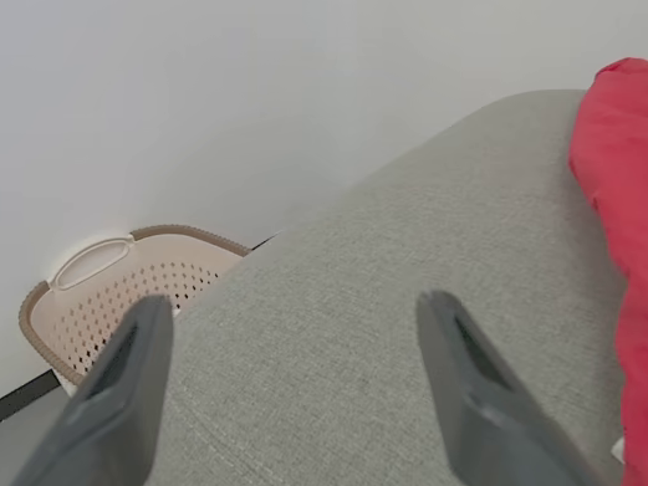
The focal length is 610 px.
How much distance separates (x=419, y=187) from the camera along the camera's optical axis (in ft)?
1.286

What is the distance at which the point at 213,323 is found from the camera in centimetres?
33.9

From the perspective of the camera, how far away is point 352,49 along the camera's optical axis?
0.929m

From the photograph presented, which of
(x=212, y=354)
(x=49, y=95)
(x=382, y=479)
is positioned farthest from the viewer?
(x=49, y=95)

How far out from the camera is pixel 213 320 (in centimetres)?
34.2

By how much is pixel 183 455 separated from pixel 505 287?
175 millimetres

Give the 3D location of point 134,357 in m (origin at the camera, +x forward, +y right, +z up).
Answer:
(0.093, -0.029, -0.017)

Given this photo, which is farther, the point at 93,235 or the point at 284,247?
the point at 93,235

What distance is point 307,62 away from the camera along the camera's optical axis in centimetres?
95.0

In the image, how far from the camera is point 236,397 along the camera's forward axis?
0.299 metres

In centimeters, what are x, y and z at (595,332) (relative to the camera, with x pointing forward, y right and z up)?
(27.9, 12.0, -4.0)

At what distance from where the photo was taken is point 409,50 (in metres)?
0.855

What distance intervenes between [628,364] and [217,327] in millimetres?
200

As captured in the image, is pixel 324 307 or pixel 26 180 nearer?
pixel 324 307

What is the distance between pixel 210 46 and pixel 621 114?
1.960 ft

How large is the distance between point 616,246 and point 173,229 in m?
0.733

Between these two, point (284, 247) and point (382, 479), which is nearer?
point (382, 479)

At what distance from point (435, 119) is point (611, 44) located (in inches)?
10.22

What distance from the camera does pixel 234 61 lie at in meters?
0.860

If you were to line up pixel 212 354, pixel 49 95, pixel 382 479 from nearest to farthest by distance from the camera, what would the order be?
1. pixel 382 479
2. pixel 212 354
3. pixel 49 95

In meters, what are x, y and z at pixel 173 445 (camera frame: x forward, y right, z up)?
(0.295, -0.072, -0.097)

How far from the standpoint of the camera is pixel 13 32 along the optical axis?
0.649 m

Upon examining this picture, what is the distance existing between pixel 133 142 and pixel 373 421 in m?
0.644
